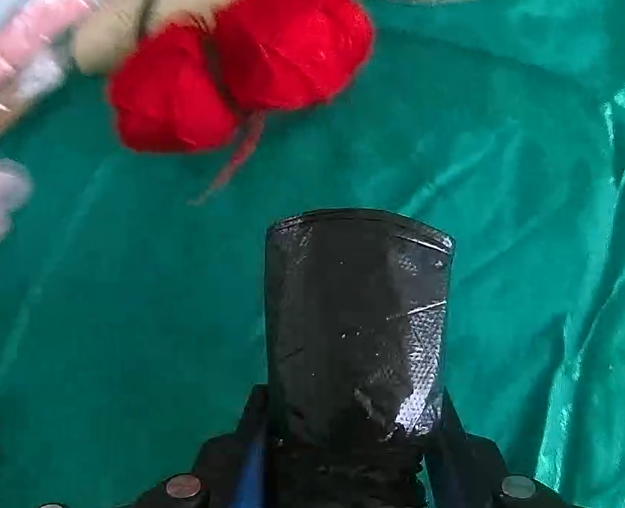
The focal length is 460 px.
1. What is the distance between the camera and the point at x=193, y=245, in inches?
Roughly 7.3 in
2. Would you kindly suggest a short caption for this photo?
Black gripper near red yarn on green fabric
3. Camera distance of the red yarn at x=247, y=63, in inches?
Roughly 6.7 in
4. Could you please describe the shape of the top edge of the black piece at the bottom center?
Its top edge is gently curved, bowing slightly upward.
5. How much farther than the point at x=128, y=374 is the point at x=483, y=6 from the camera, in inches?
Roughly 2.0 in
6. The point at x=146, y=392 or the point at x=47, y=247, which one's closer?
The point at x=146, y=392
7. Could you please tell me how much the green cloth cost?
Sorry, the photo can't tell its price.
